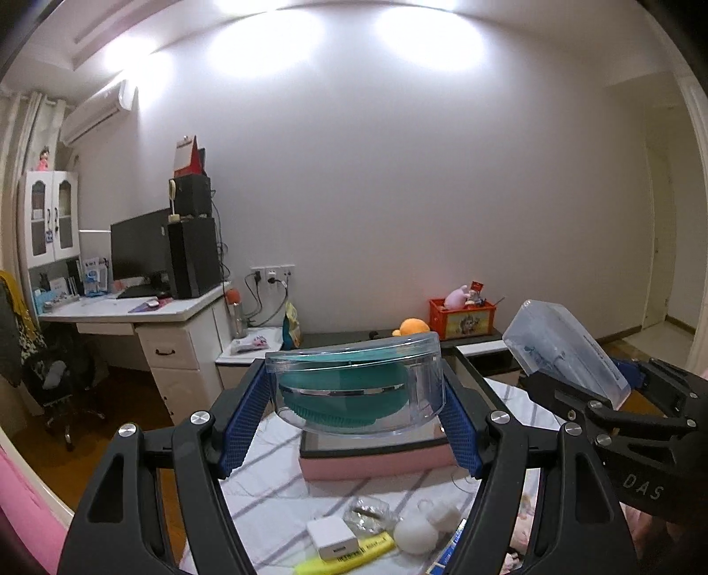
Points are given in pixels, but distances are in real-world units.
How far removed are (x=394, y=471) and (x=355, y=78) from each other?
5.418ft

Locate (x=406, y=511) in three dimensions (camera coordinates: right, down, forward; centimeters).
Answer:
(6.6, 24.3, 22.3)

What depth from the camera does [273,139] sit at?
1.244 meters

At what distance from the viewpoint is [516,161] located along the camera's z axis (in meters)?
1.280

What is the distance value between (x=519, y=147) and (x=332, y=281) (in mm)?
1425

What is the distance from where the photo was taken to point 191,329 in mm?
957

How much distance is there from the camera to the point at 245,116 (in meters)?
1.200

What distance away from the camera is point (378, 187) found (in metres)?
1.321

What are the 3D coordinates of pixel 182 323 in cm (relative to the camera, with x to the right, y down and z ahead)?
(-64.6, 12.5, 92.5)

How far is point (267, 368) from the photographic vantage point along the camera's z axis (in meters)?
0.102

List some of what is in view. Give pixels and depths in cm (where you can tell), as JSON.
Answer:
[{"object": "striped sheet", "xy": [274, 481], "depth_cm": 27.0}, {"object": "white plug", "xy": [331, 537]}, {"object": "yellow pen", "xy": [350, 555]}, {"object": "round clear box", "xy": [359, 379]}, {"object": "white round toy", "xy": [417, 533]}, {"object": "white desk", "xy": [177, 310], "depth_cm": 93.0}]

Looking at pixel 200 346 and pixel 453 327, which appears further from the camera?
pixel 453 327

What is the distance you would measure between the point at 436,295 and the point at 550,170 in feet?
3.891

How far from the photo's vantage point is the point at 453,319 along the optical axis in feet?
4.154

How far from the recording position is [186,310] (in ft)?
3.070

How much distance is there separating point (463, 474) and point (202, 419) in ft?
1.081
